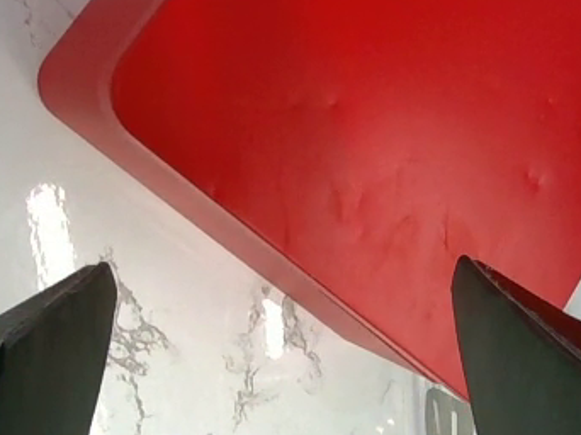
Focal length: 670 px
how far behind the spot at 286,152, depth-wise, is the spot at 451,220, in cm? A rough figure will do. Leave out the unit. 4
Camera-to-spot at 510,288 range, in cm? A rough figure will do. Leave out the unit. 12
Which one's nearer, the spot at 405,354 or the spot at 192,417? spot at 405,354
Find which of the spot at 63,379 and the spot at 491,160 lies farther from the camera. spot at 491,160
